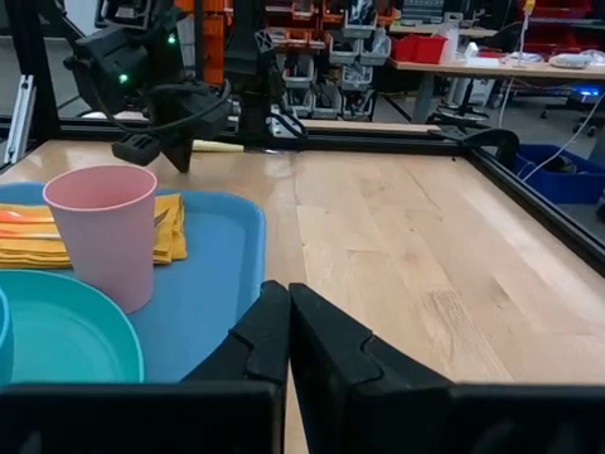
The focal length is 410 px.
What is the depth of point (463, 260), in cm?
43.8
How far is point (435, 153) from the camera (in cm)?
70.3
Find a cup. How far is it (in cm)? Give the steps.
Position in the image: (98, 197)
Opposite edges: (96, 286), (101, 167)
Size in pixels = √((101 − 96)² + (286 − 167)²) = 119 px
Real size ≈ 10.2 cm
Depth = focal length × real size ÷ size in pixels = 410 × 10.2 ÷ 119 = 35.1 cm
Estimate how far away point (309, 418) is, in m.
0.081
